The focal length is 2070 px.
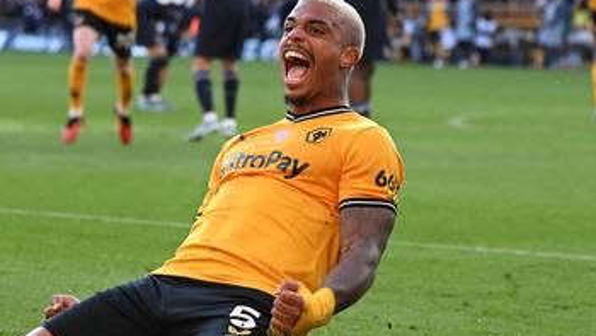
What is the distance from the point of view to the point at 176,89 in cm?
3154

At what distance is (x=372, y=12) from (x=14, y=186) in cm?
725

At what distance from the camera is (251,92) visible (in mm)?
30863

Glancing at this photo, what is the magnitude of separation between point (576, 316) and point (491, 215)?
4.59 m

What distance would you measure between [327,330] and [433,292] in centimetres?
151

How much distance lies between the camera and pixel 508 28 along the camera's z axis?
4934 cm

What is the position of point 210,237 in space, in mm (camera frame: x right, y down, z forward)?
(-295, 235, 6995)

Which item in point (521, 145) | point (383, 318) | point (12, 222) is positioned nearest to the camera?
point (383, 318)

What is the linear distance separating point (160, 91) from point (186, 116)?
10.6ft

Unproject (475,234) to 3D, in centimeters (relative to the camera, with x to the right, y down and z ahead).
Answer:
(112, 42, 1298)

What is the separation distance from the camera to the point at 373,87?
33437 mm

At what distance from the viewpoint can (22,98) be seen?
93.0 ft

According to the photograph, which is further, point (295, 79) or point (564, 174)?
point (564, 174)

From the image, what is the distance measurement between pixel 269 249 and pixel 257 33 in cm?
4377

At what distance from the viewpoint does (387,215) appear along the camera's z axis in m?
6.80

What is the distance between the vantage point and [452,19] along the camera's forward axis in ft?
163

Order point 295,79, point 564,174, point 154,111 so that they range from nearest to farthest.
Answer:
point 295,79
point 564,174
point 154,111

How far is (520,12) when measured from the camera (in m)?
49.7

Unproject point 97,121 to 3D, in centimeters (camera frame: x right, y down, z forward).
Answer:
(-227, -52, 2355)

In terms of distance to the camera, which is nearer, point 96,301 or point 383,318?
point 96,301

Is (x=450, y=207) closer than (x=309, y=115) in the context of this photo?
No

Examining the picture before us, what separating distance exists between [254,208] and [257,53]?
42.1m

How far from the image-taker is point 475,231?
13185mm
